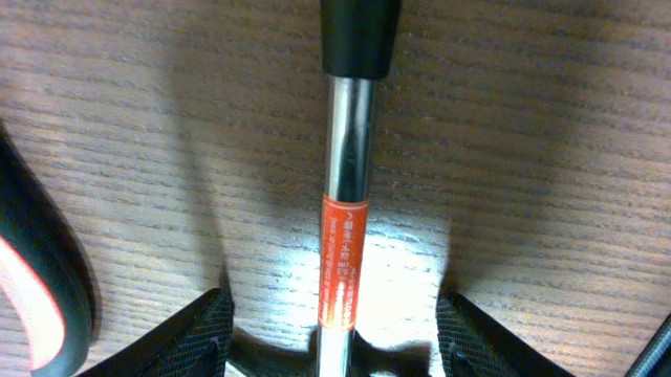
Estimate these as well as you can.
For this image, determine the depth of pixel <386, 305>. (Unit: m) 0.096 metres
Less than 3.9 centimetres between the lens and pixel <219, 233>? no
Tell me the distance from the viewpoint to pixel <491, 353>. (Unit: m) 0.065 metres
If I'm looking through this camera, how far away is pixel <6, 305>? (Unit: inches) 4.0 inches
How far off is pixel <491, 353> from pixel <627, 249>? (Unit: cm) 5.2 centimetres
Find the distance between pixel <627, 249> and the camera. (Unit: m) 0.086 metres
